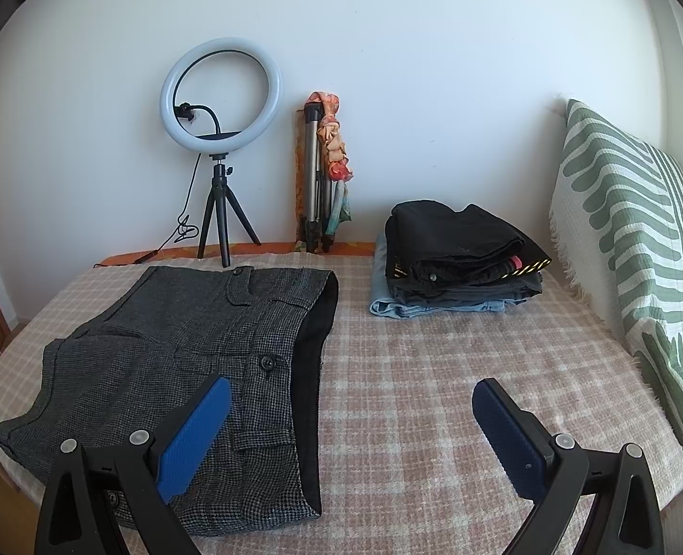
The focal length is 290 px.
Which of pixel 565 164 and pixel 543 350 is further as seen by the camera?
pixel 565 164

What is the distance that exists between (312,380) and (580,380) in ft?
1.140

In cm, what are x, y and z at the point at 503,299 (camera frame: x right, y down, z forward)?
(24.1, 3.0, 38.7)

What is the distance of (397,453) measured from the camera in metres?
0.223

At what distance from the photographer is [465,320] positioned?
0.395 meters

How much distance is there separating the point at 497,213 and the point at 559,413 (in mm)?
498

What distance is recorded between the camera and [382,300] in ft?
1.315

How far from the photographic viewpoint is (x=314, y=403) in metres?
0.268

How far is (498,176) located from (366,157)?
0.995ft

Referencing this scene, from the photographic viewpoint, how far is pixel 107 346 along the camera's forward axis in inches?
10.89

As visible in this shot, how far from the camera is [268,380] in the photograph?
0.920 ft

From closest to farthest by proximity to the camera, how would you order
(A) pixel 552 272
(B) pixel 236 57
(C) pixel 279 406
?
1. (C) pixel 279 406
2. (B) pixel 236 57
3. (A) pixel 552 272

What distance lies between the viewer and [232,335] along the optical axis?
1.063 feet

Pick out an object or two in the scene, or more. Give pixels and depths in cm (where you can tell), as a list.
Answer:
- pants (190, 366): 28.1 cm
- green striped pillow (641, 266)
- bed cover (418, 389): 28.8 cm

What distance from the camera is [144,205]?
0.613 meters

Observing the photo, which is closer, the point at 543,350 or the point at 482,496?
the point at 482,496

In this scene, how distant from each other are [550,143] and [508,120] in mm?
134

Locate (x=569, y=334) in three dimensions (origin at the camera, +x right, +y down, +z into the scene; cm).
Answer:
(36.1, 8.7, 35.4)
